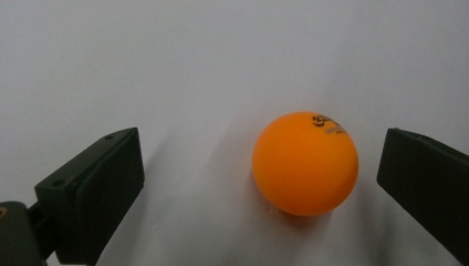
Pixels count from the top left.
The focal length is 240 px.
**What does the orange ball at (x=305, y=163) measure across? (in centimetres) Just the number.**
4

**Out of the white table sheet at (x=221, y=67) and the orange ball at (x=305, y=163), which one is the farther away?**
white table sheet

